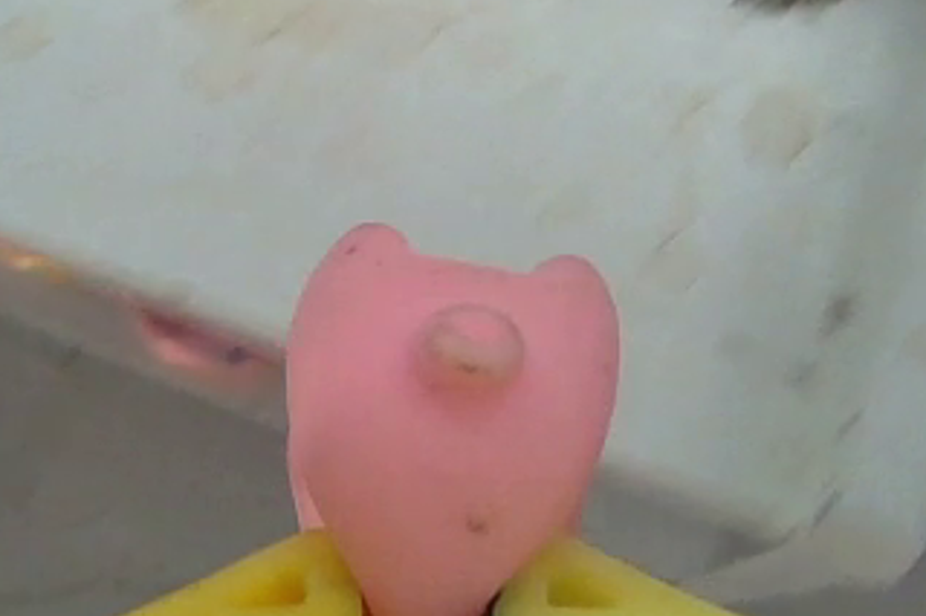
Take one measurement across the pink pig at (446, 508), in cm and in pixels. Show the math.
Physical size ~ 2.1 cm
Opposite edges: (293, 482), (570, 529)
Apparent size = sqrt((570 - 293)**2 + (529 - 482)**2) = 281 px
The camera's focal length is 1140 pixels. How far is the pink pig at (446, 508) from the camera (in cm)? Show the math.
Depth = focal length * physical size / apparent size = 1140 * 2.1 / 281 = 8.5 cm
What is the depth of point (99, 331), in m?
0.357
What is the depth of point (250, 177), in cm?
17.8
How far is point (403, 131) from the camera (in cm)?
17.8
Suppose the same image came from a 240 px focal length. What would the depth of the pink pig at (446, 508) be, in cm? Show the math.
Depth = focal length * physical size / apparent size = 240 * 2.1 / 281 = 1.8 cm
